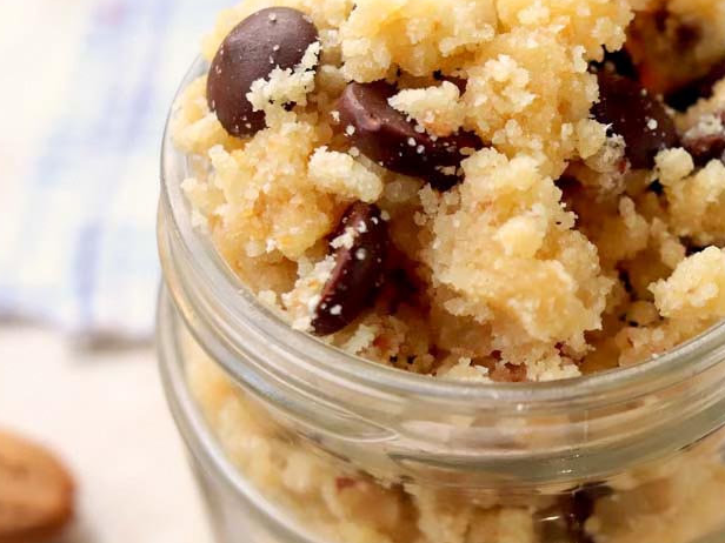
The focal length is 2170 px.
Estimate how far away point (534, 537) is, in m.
0.21
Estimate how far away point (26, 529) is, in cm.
25.4
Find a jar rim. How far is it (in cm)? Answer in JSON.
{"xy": [459, 399], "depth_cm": 20.0}
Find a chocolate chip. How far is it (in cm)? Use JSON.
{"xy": [400, 136], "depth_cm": 20.0}
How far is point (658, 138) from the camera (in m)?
0.21
